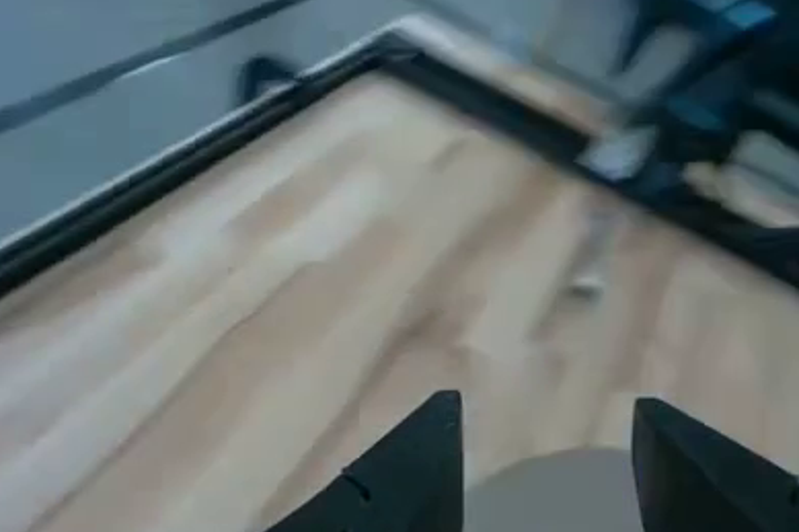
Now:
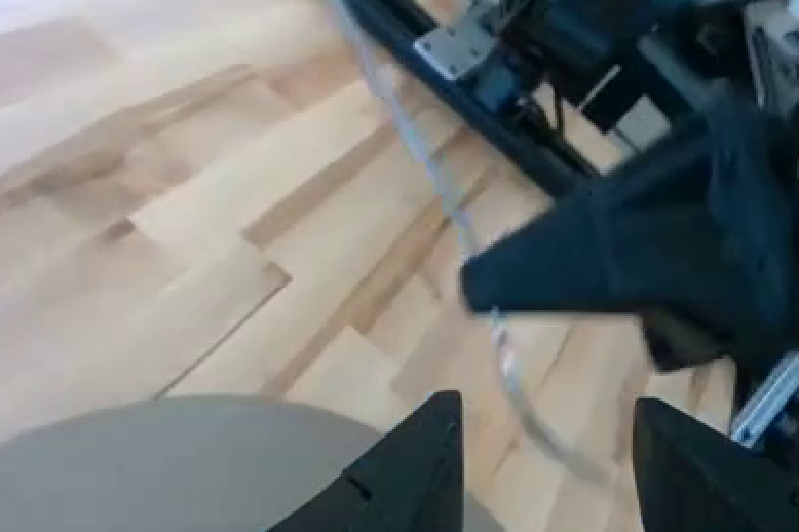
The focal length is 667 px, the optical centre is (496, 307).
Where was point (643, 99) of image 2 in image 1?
[772, 141]
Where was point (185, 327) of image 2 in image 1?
[520, 414]
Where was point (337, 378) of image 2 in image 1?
hidden
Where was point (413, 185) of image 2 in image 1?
[623, 272]
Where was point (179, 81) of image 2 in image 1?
[450, 240]
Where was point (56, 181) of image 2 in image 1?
[413, 333]
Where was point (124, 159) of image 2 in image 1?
[442, 306]
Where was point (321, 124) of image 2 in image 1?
[546, 243]
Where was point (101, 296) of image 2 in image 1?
[466, 404]
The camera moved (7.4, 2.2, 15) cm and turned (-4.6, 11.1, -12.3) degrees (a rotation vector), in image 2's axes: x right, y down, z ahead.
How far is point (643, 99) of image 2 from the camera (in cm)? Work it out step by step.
Same point in image 1: (772, 141)
Lens distortion: small
Without the rotation = (772, 141) rotated by (4.6, -11.1, 12.3) degrees = (667, 143)
Parallax in y = 143 - 99 = 44 px
Pixels from centre = 143 - 307 = -164 px
Depth = (focal length * move down - pixels from centre * move ahead) / parallax = (667 * 2.2 - (-164) * 15) / 44 = (1467.4 - (-2460)) / 44 = 3927.4 / 44 = 89.3 cm
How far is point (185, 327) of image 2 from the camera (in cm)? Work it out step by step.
Same point in image 1: (520, 414)
Lens distortion: small
Without the rotation = (520, 414) rotated by (4.6, -11.1, 12.3) degrees = (373, 350)
Parallax in x = 373 - 185 = 188 px
Pixels from centre = 373 - 496 = -123 px
Depth = (focal length * move right - pixels from centre * move ahead) / parallax = (667 * 7.4 - (-123) * 15) / 188 = (4935.8 - (-1845)) / 188 = 6780.8 / 188 = 36.1 cm
